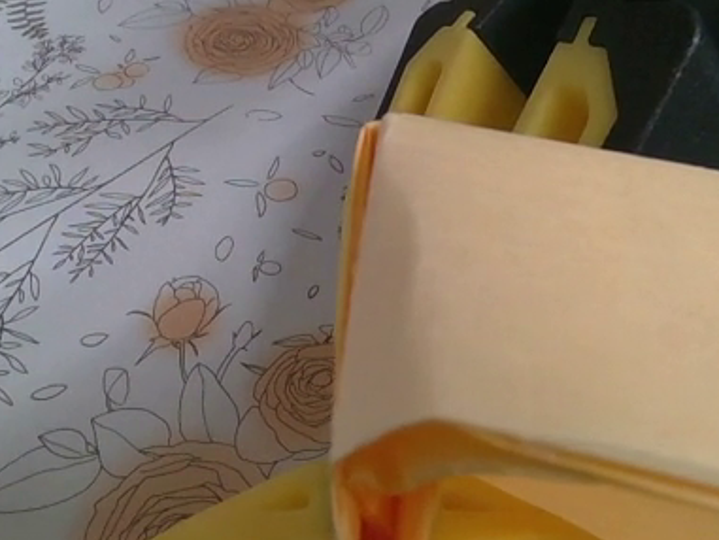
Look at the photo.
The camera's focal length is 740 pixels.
(1) Which of the point at 580,193 and the point at 21,189 is the camera farther from?
Solution: The point at 21,189
(2) In this picture, how far from the camera is the point at 153,50?
Solution: ~24.9cm
(3) Give me the depth of the point at 106,138.
Solution: ~21.8cm
(4) Can you tell how far the point at 33,333 is from the camera?
Solution: ~17.4cm
